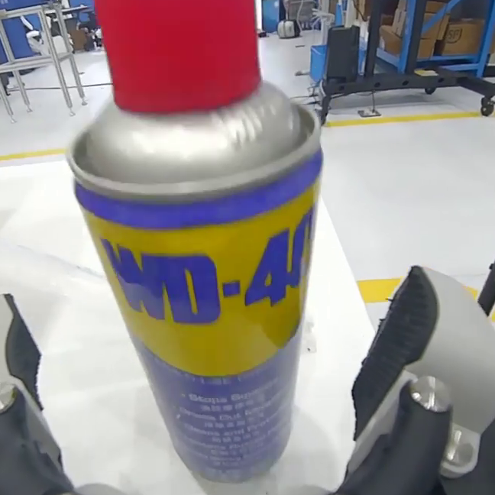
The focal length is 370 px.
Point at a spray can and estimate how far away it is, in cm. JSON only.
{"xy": [196, 174], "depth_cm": 7.0}
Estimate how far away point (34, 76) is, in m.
4.347
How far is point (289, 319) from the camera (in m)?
0.105
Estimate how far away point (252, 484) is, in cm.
17.0
